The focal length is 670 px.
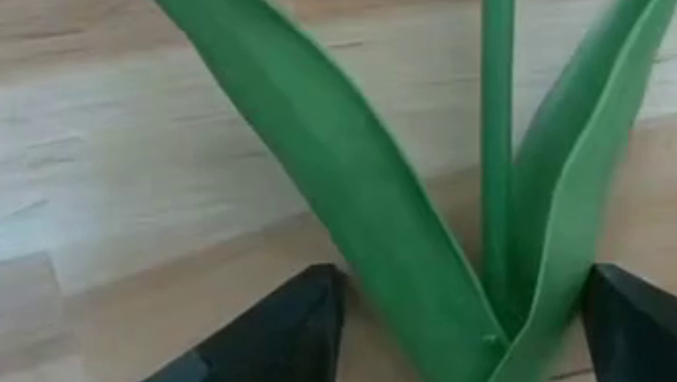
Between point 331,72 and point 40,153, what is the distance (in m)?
0.047

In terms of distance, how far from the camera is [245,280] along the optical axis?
10.9 cm

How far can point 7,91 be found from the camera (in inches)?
4.13

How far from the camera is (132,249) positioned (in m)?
0.109

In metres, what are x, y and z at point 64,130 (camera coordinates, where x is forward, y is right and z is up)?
(0.106, -0.041, 0.009)

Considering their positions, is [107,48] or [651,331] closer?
[651,331]

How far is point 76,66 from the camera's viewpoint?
0.338 feet

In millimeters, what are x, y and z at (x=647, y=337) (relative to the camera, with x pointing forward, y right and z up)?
(80, 39, -18)

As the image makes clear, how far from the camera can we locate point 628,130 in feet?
0.317

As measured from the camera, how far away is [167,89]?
4.05 inches

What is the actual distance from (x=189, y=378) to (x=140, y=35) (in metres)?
0.055

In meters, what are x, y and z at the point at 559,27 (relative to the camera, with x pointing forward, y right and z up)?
(0.096, 0.033, 0.024)

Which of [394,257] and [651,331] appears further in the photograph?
[394,257]

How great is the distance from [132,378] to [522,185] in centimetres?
7.1

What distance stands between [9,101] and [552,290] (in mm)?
88

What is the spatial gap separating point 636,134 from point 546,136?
0.047 ft

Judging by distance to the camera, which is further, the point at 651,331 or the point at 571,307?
the point at 571,307

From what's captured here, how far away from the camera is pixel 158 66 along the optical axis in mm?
102

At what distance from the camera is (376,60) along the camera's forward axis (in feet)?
0.325

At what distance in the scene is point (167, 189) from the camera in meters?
0.106
